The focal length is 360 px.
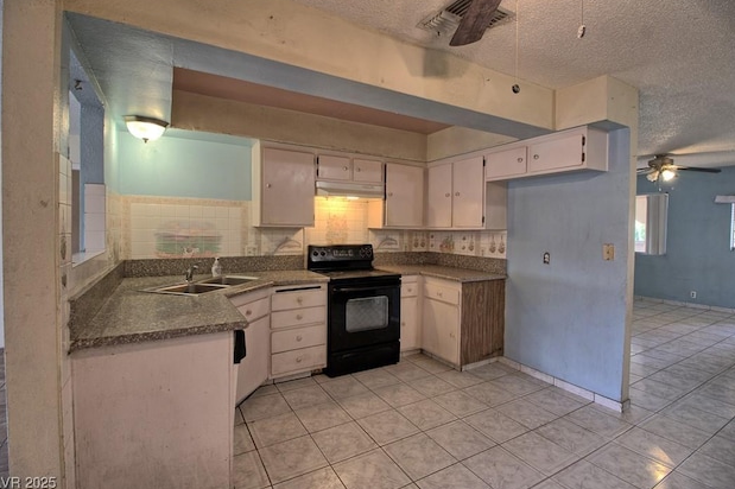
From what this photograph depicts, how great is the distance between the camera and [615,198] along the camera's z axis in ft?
9.09

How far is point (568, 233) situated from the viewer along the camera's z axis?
3.11 metres

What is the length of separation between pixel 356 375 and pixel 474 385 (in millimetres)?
1051

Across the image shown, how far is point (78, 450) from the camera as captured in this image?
4.87 ft

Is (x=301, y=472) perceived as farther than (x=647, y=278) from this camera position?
No

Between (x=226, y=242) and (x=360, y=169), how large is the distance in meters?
1.52

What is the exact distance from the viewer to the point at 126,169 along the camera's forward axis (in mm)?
2999

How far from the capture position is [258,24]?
5.44 ft

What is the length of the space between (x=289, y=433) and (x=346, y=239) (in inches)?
84.0

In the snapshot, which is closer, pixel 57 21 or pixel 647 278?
pixel 57 21

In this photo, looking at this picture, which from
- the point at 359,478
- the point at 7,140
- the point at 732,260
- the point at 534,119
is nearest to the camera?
the point at 7,140

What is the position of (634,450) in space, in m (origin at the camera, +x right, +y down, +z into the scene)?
(1.67, 1.29, 2.23)

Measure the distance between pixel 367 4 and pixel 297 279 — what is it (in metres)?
2.12

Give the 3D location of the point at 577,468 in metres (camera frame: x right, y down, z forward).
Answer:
(1.21, 1.29, 2.05)

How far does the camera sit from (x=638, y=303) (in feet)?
21.5

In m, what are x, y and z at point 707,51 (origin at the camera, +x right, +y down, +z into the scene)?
(2.02, -1.15, 2.12)

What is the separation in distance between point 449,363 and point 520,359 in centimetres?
70

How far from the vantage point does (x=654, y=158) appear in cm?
488

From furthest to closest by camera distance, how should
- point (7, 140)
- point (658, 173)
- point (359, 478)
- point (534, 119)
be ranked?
point (658, 173), point (534, 119), point (359, 478), point (7, 140)

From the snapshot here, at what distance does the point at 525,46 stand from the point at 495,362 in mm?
2872

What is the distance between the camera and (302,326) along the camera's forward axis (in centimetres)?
317

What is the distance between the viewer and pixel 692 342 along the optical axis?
4.38 m

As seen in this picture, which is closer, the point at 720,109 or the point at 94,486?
the point at 94,486
